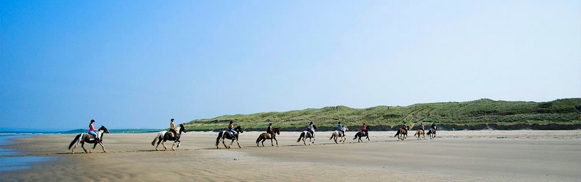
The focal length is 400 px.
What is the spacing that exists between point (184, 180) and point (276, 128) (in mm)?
20776

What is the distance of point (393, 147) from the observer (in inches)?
965

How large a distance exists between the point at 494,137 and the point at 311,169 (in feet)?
90.8

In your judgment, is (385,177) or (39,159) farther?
(39,159)

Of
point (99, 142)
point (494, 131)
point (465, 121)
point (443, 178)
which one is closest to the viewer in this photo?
point (443, 178)

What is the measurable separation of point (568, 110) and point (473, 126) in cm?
1169

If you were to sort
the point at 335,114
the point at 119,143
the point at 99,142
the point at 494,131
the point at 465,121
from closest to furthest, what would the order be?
the point at 99,142 → the point at 119,143 → the point at 494,131 → the point at 465,121 → the point at 335,114

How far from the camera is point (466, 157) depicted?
1655 centimetres

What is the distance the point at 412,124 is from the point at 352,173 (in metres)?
49.8

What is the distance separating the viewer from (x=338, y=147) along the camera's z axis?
987 inches

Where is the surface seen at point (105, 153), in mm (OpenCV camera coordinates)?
(-9282, 3132, 19828)

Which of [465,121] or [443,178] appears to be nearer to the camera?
[443,178]

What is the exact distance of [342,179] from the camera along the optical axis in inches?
382

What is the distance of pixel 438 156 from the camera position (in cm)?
1691

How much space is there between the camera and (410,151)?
20.8 metres

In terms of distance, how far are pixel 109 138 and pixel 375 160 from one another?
40818mm

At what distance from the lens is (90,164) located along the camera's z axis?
44.5 ft

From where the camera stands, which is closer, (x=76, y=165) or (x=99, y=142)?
(x=76, y=165)

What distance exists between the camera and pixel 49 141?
35.6m

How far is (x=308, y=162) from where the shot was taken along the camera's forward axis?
14.7 metres

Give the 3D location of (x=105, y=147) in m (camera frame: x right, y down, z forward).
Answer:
(-12.06, 3.69, 25.77)

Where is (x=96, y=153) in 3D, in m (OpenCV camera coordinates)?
(-9.81, 3.14, 20.02)

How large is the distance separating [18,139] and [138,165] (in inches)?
1471
